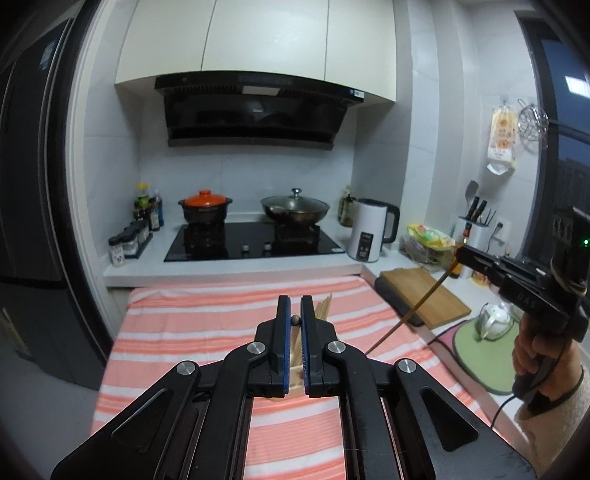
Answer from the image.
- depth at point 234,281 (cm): 77.9
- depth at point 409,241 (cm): 97.1
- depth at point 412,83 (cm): 72.8
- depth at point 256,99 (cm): 89.2
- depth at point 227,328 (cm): 58.8
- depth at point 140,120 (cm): 90.6
